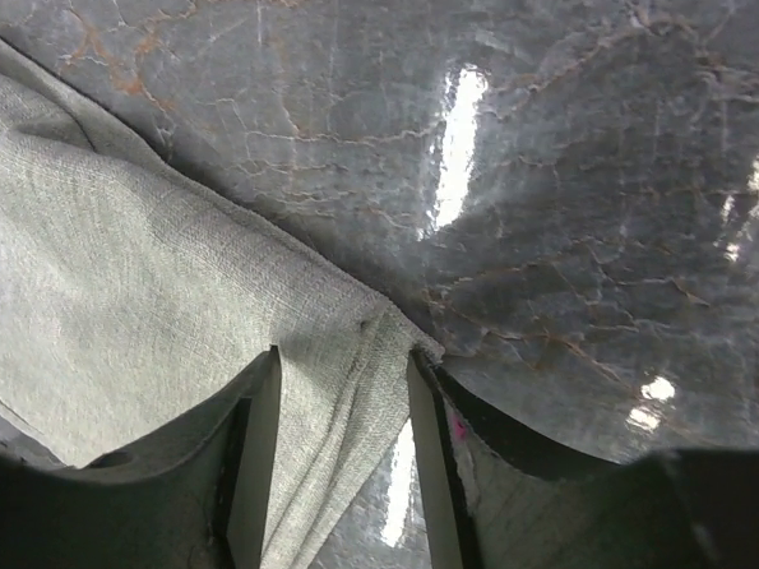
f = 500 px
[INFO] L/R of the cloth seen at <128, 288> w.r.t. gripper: left
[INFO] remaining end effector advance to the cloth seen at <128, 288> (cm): 4.6
